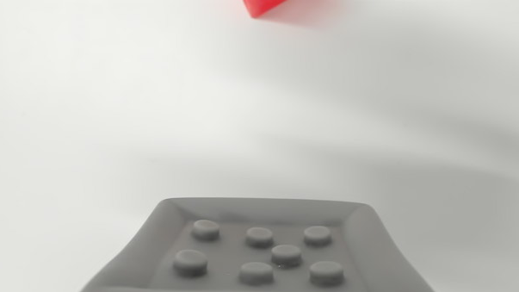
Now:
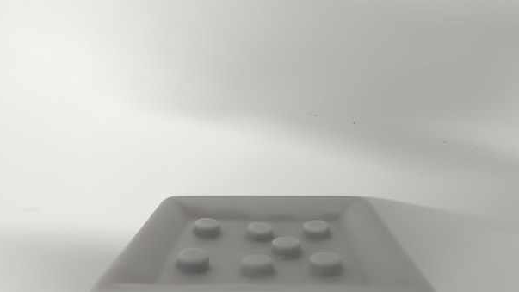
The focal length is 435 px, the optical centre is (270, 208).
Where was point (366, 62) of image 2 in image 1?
[319, 100]
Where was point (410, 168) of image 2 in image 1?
[339, 151]
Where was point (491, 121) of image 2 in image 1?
[377, 130]
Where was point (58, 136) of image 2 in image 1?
[171, 126]
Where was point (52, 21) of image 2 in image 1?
[175, 73]
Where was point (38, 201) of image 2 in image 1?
[157, 157]
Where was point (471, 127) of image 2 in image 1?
[367, 133]
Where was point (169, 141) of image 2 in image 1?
[224, 131]
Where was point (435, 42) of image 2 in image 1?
[350, 92]
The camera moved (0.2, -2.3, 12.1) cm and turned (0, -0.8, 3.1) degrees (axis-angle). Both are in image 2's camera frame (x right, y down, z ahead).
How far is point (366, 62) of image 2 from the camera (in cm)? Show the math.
Match in image 1: (319, 100)
Lens distortion: small
Corrected for the turn = (319, 100) rotated by (0, 0.8, -3.1) degrees = (319, 97)
Parallax in x = 319 - 366 = -47 px
Pixels from centre = 319 - 270 = 49 px
Depth = (focal length × move right - pixels from centre × move ahead) / parallax = (435 × 0.2 - 49 × 12.1) / (-47) = (87 - 592.9) / (-47) = -505.9 / (-47) = 10.8 cm
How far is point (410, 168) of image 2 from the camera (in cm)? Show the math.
Match in image 1: (339, 151)
Lens distortion: small
Corrected for the turn = (339, 151) rotated by (0, 0.8, -3.1) degrees = (342, 147)
Parallax in x = 342 - 410 = -68 px
Pixels from centre = 342 - 270 = 72 px
Depth = (focal length × move right - pixels from centre × move ahead) / parallax = (435 × 0.2 - 72 × 12.1) / (-68) = (87 - 871.2) / (-68) = -784.2 / (-68) = 11.5 cm
